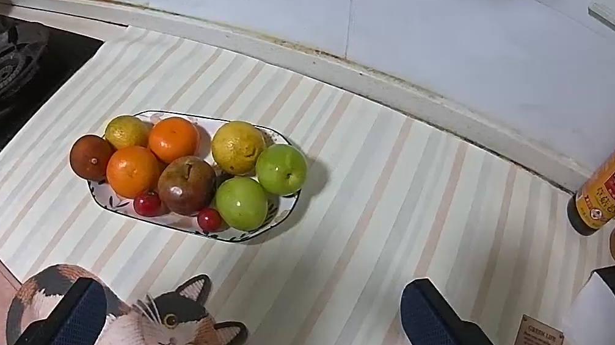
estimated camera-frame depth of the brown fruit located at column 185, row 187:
393 mm
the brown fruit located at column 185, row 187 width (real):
63 mm
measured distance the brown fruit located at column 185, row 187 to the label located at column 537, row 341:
445 mm
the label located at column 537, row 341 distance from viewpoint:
311 mm
